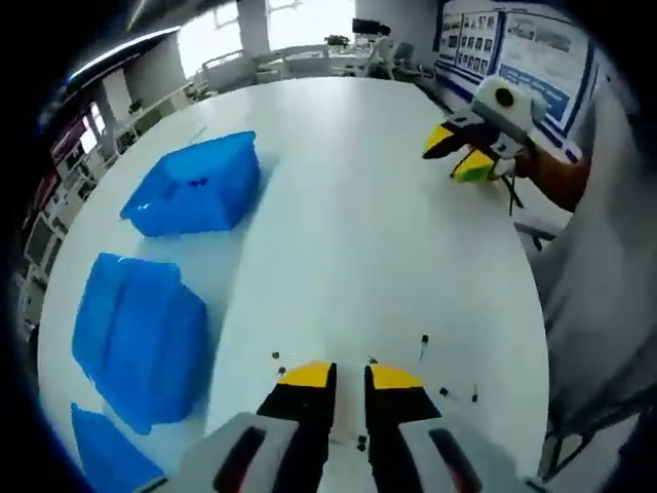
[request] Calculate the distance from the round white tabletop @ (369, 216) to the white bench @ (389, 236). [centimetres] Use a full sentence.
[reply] The distance separating the round white tabletop @ (369, 216) and the white bench @ (389, 236) is roughly 3.0 centimetres.
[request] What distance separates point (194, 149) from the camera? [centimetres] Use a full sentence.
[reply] Point (194, 149) lies at roughly 20.5 centimetres from the camera.
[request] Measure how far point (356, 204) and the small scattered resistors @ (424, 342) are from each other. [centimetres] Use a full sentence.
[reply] A string stretched from point (356, 204) to the small scattered resistors @ (424, 342) would measure 14.3 centimetres.
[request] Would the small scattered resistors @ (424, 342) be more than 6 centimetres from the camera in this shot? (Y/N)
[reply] Y
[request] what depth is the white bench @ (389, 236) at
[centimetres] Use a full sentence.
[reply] The range from the camera to the white bench @ (389, 236) is 19.2 centimetres.
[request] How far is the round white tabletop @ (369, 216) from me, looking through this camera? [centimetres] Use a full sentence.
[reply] As far as I can tell, the round white tabletop @ (369, 216) is 20.3 centimetres from the camera.
